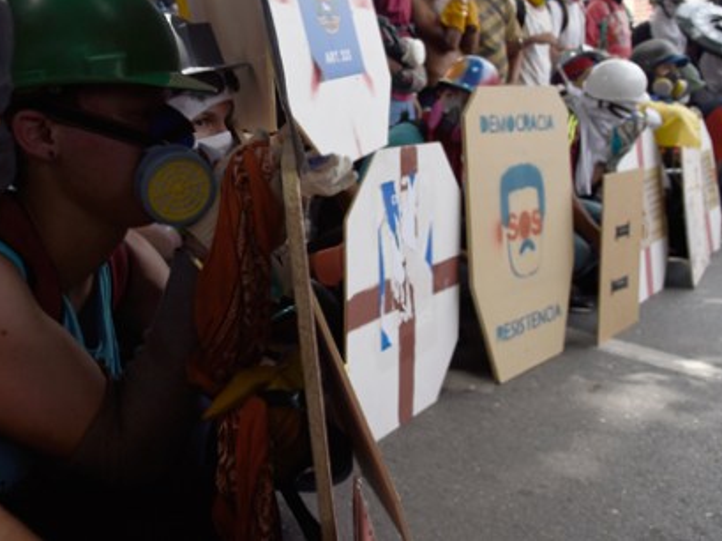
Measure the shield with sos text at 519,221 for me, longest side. about 0.87 meters
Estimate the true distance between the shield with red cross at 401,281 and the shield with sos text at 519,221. about 0.71 meters
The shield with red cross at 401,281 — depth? about 3.23 meters
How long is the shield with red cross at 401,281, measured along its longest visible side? about 0.75 meters
